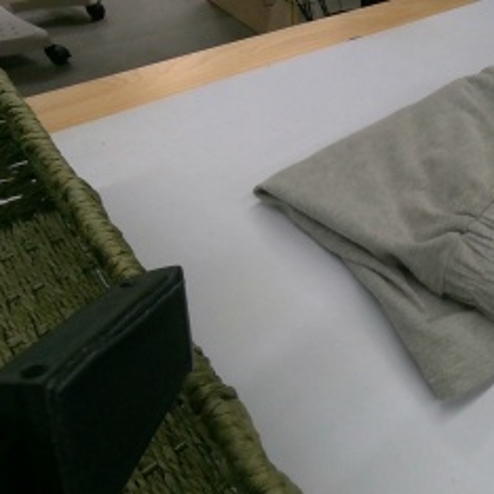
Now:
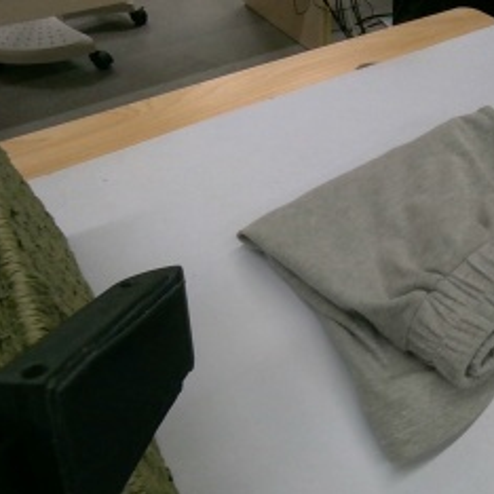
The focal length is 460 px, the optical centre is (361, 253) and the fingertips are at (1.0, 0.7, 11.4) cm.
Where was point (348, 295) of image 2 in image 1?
[382, 239]
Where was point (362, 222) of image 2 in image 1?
[380, 176]
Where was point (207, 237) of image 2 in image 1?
[223, 193]
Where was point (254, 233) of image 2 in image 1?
[273, 186]
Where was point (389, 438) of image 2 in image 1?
[439, 374]
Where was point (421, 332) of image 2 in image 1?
[459, 271]
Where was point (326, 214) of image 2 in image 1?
[343, 168]
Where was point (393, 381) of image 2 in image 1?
[435, 321]
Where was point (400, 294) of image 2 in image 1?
[432, 237]
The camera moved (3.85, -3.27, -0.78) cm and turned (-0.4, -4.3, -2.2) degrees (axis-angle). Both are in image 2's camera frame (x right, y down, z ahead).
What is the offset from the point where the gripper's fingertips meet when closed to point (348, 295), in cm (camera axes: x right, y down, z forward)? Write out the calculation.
Match in image 1: (382, 239)
Lens distortion: small
With the camera's turn undone = (382, 239) rotated by (0.4, 4.3, 2.2) degrees = (417, 237)
Parallax in x = 417 − 348 = 69 px
Pixels from centre = 417 − 361 = 56 px
Depth = (focal length × move right − pixels from centre × move ahead) ÷ parallax = (460 × 3.85 − 56 × (-0.78)) ÷ 69 = (1771 − (-43.68)) ÷ 69 = 1814.68 ÷ 69 = 26.3 cm
Right of the camera = (x − centre x) × depth ÷ focal length = (348 − 361) × 26.3 ÷ 460 = -0.7 cm
Down from the camera = (y − centre y) × depth ÷ focal length = (295 − 253) × 26.3 ÷ 460 = 2.4 cm
Offset = (right, down, depth) − fingertips = (-0.7, 2.4, 26.3) − (1.0, 0.7, 11.4) = (-1.7, 1.7, 14.9) cm
Between the fingers? no
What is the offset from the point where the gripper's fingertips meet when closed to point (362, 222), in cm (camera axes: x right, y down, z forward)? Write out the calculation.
Match in image 1: (380, 176)
Lens distortion: small
With the camera's turn undone = (380, 176) rotated by (0.4, 4.3, 2.2) degrees = (418, 174)
Parallax in x = 418 − 362 = 56 px
Pixels from centre = 418 − 361 = 57 px
Depth = (focal length × move right − pixels from centre × move ahead) ÷ parallax = (460 × 3.85 − 57 × (-0.78)) ÷ 56 = (1771 − (-44.46)) ÷ 56 = 1815.46 ÷ 56 = 32.4 cm
Right of the camera = (x − centre x) × depth ÷ focal length = (362 − 361) × 32.4 ÷ 460 = 0.1 cm
Down from the camera = (y − centre y) × depth ÷ focal length = (222 − 253) × 32.4 ÷ 460 = -2.2 cm
Offset = (right, down, depth) − fingertips = (0.1, -2.2, 32.4) − (1.0, 0.7, 11.4) = (-0.9, -2.9, 21.0) cm
Between the fingers? no
